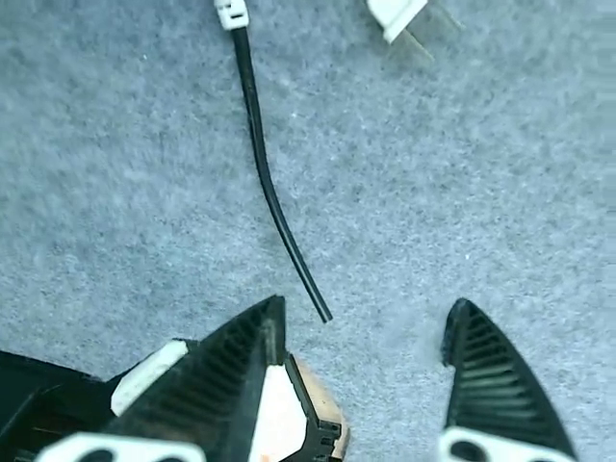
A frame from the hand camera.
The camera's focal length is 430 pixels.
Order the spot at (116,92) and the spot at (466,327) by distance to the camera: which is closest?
The spot at (466,327)
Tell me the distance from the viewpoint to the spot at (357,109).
0.167 m
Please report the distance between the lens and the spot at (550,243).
0.193 m
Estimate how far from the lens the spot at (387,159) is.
0.177 m
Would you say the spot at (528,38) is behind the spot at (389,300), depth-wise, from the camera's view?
No
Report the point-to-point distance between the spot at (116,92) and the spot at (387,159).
0.109 m
